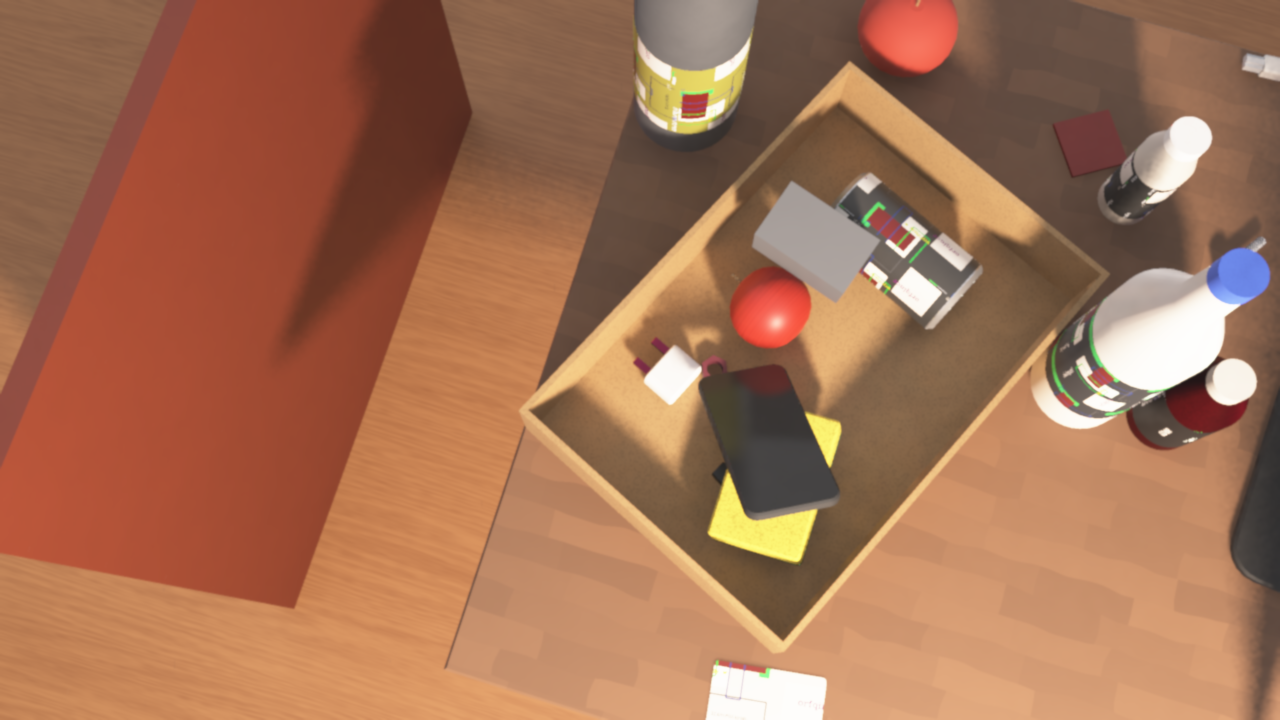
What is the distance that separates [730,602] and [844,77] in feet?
1.38

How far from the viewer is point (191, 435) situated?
1.19 meters

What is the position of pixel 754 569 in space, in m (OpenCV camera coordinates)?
(0.089, 0.162, 1.039)

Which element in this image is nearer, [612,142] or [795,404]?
[795,404]

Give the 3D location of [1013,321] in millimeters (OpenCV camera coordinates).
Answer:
(303, -31, 1086)

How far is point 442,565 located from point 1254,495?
101.0 cm

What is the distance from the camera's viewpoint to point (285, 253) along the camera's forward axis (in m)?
1.29

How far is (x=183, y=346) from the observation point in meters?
1.11

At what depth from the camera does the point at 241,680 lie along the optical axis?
168.8cm

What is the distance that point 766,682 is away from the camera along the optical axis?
102.2 centimetres

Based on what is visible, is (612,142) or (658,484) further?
(612,142)

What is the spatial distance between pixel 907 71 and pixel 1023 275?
0.629 feet

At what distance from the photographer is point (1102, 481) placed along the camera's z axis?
3.477 feet

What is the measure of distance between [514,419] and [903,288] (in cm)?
82.7

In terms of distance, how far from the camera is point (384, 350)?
177.2 centimetres

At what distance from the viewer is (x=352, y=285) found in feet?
5.06

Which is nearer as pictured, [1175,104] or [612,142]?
[1175,104]
